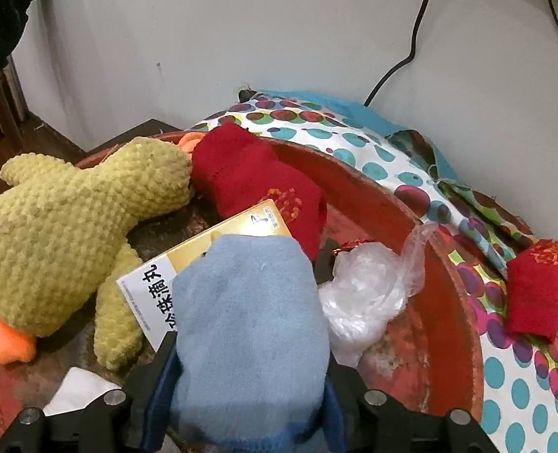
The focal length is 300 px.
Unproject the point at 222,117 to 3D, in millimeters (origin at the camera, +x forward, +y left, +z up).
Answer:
(306, 57, 118)

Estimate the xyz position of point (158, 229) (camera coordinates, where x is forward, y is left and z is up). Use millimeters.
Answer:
(210, 88, -1)

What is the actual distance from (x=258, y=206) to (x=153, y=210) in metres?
0.09

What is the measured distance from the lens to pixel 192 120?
575 mm

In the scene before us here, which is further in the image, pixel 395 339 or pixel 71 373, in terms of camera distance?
pixel 395 339

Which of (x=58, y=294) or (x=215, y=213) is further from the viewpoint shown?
(x=215, y=213)

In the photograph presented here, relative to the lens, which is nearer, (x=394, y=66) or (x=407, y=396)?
(x=407, y=396)

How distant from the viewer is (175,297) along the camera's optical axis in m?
0.11

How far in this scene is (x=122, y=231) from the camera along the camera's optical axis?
0.574 feet

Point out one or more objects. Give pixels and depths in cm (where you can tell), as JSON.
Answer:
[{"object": "light blue sock", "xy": [249, 337], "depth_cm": 8.5}, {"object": "clear plastic bag", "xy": [367, 293]}, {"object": "round red tray", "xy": [450, 322], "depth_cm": 15.4}, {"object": "yellow plush duck", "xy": [58, 244], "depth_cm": 12.6}, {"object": "yellow medicine box", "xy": [157, 293], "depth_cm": 12.4}, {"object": "polka-dot cloth", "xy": [548, 395]}]

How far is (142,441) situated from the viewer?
0.05 m

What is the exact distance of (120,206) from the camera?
0.17m

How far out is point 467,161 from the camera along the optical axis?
0.30 metres

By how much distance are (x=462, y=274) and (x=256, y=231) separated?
0.18m

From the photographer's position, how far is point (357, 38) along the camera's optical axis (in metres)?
0.30

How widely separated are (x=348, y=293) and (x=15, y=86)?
2.66 metres

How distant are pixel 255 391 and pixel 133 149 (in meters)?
0.17

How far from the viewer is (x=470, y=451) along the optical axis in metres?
0.05
